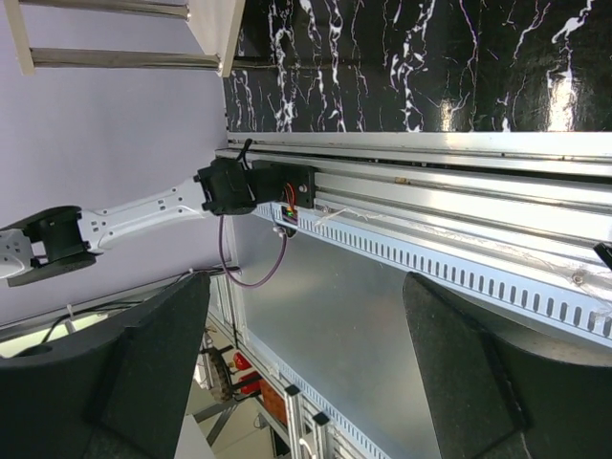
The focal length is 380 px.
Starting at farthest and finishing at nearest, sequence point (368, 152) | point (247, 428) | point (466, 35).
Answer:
point (247, 428) → point (368, 152) → point (466, 35)

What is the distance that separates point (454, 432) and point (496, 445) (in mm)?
24

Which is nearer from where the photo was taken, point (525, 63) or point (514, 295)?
point (525, 63)

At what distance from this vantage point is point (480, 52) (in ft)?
1.120

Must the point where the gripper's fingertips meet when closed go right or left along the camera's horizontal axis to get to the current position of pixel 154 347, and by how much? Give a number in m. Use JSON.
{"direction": "left", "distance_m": 0.039}

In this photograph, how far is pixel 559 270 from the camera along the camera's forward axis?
32.5 centimetres

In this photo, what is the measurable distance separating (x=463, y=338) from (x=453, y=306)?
15 millimetres

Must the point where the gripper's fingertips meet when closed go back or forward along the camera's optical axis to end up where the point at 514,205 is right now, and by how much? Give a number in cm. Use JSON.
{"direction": "forward", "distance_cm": 19.8}

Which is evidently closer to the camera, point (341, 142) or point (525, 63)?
point (525, 63)

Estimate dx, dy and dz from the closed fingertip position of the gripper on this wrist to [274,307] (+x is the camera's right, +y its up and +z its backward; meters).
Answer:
(-0.075, -0.144, -0.681)

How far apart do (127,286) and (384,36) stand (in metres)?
0.750

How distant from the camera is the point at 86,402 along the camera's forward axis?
6.8cm

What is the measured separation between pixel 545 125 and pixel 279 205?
47.1cm

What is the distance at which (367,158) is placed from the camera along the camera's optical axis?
19.62 inches

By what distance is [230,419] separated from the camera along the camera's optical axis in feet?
9.699

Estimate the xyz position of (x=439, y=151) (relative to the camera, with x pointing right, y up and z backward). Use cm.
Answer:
(13.9, 8.8, -40.2)

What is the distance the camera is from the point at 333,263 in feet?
1.994

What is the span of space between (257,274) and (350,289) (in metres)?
0.336

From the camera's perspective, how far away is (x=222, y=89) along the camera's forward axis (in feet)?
2.905

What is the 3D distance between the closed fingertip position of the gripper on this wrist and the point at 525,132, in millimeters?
282

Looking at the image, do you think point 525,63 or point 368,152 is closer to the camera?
point 525,63

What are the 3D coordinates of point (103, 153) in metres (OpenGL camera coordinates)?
(-0.429, 0.167, -0.773)

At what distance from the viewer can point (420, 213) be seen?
0.440 metres

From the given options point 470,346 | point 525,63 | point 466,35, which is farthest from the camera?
point 466,35

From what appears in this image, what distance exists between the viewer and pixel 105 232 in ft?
1.798

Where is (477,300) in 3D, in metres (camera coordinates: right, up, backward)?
(0.181, -0.072, -0.401)

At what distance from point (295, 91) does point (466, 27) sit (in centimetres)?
29.7
